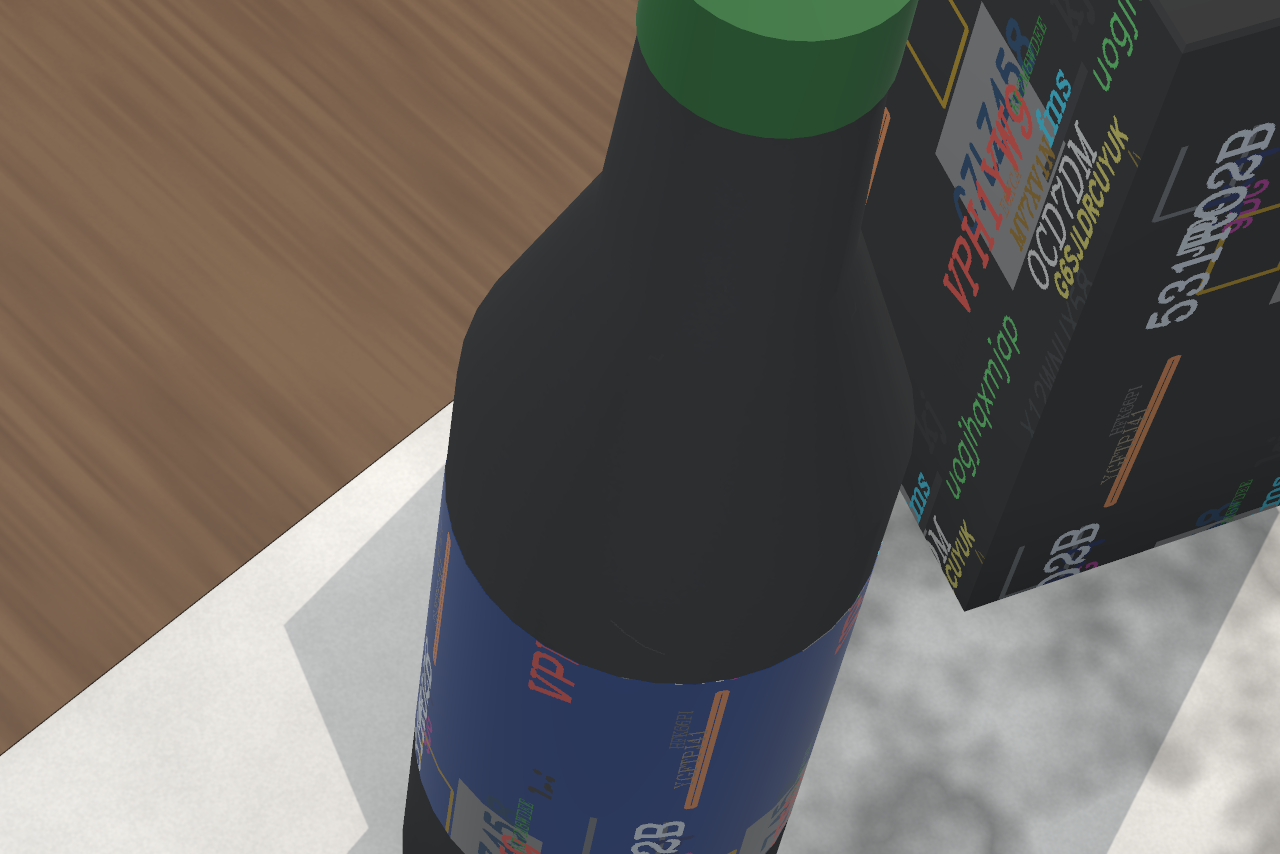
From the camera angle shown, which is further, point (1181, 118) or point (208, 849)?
point (208, 849)

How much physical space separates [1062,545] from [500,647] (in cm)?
15.6

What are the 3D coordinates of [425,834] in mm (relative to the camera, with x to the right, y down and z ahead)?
(-33, 63, 528)

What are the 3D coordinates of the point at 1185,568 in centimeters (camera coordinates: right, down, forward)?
(9.6, 2.5, 60.2)

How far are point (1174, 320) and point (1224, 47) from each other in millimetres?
74

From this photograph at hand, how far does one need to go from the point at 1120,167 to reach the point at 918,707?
12.9 cm

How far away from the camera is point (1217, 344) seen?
54.2cm

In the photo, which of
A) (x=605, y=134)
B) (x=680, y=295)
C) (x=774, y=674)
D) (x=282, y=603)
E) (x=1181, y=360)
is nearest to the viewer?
(x=680, y=295)

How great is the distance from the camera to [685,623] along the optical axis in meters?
0.434

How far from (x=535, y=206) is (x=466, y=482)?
191 mm

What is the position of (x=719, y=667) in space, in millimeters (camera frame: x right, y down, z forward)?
(10, 31, 446)

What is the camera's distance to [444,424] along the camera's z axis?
1.973ft

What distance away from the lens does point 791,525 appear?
0.425m

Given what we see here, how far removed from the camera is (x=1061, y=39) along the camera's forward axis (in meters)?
0.493

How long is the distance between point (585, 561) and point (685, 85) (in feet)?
0.261

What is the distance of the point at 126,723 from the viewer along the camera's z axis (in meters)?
0.564

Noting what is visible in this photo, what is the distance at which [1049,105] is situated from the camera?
50.3 centimetres

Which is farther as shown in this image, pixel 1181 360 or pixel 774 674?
pixel 1181 360

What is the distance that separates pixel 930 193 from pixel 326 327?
0.389 feet

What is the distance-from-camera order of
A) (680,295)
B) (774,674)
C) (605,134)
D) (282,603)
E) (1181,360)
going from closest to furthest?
(680,295), (774,674), (1181,360), (282,603), (605,134)

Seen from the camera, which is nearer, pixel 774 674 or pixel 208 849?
pixel 774 674

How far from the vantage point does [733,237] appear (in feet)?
1.275

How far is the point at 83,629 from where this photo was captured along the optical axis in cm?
57.1
